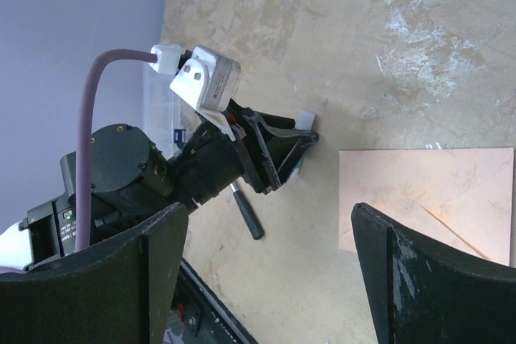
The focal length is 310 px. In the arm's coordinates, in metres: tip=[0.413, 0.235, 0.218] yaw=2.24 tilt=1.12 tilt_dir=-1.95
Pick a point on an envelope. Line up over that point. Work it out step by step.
Envelope: pixel (441, 189)
Spot straight below the gripper: (426, 216)
Offset right in the picture ≈ 0.014 m
Offset up in the picture ≈ 0.024 m
Picture right, in the arm's axes = (cos(yaw), sin(yaw)) = (cos(2.24), sin(2.24)) = (-0.620, 0.784)
Picture up, in the arm's axes = (-sin(yaw), cos(yaw)) = (-0.784, -0.620)
Move = offset right × picture right + offset up × picture up = 0.014 × (-0.620, 0.784) + 0.024 × (-0.784, -0.620) = (-0.027, -0.004) m
Goal = tip + move = (0.413, 0.235) + (-0.027, -0.004) = (0.386, 0.231) m
Length of the move = √((-0.027)² + (-0.004)²) = 0.027 m
Lined up before moving (within 0.02 m)? 0.027 ≥ 0.02, so no
